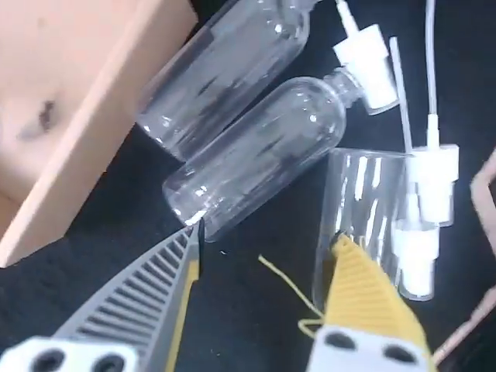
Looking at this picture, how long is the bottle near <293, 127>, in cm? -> 11.8 centimeters
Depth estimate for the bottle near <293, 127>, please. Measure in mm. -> 177 millimeters
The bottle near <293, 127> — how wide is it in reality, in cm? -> 4.3 centimeters
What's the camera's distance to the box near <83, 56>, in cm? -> 21.0 centimeters
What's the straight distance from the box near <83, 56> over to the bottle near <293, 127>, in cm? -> 13.3 centimeters
